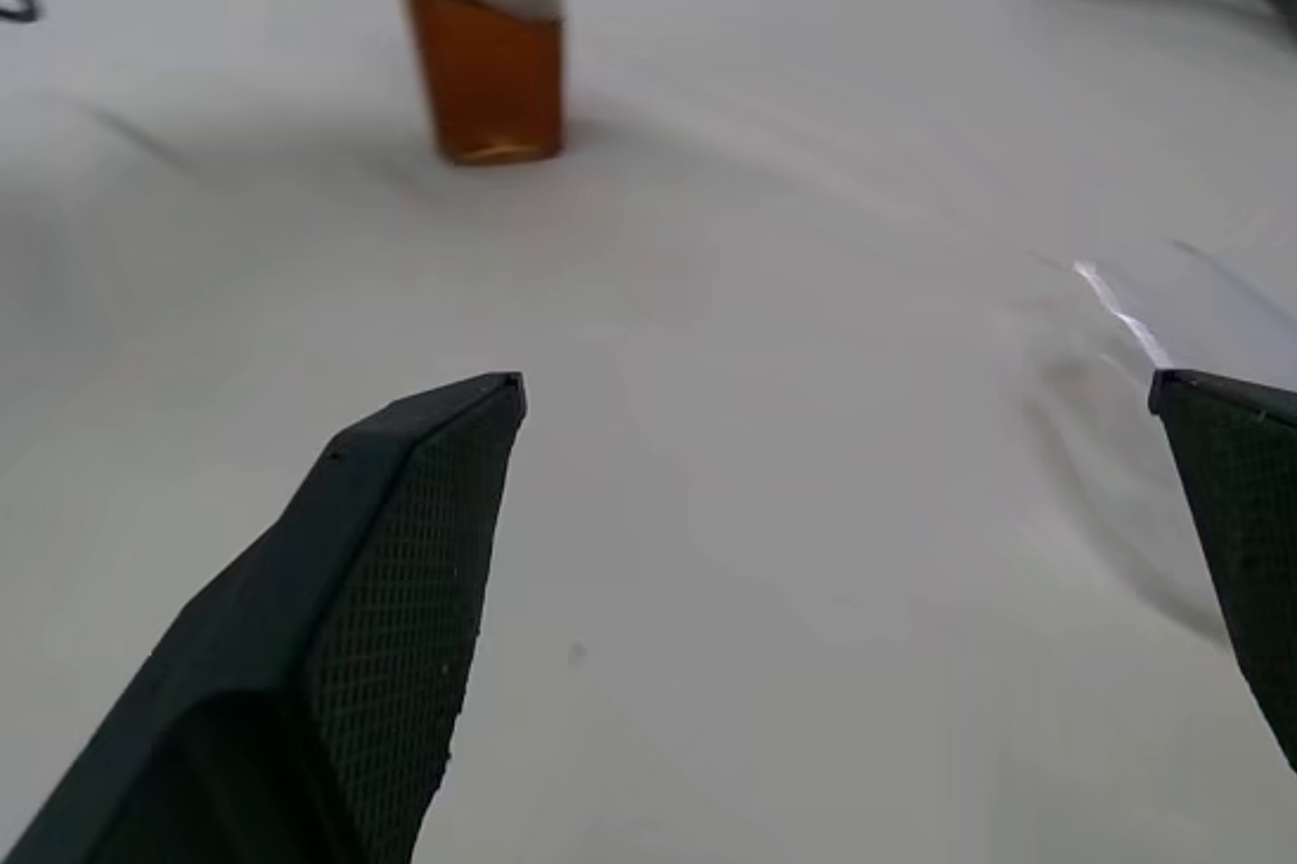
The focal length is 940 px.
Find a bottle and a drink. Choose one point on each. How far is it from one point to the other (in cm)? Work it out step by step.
Bottle: pixel (486, 5), depth ≈ 33.5 cm
Drink: pixel (491, 65), depth ≈ 35.5 cm
Offset in the image plane ≈ 1.7 cm
Depth offset = 35.5 - 33.5 = 2.0 cm
Total distance = √(offset in the image plane² + depth offset²) = √(1.7² + 2.0²) = 2.6 cm
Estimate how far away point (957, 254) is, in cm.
35.0
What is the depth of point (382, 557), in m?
0.066
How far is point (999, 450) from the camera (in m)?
0.274
